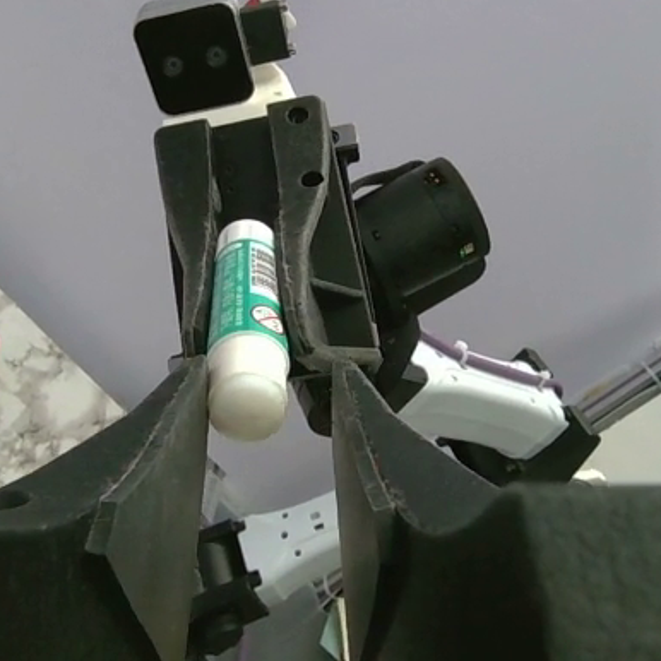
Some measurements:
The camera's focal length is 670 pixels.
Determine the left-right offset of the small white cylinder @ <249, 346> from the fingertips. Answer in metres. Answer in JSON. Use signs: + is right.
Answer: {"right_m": -0.005}
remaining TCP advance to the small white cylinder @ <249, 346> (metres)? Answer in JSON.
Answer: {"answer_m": 0.006}
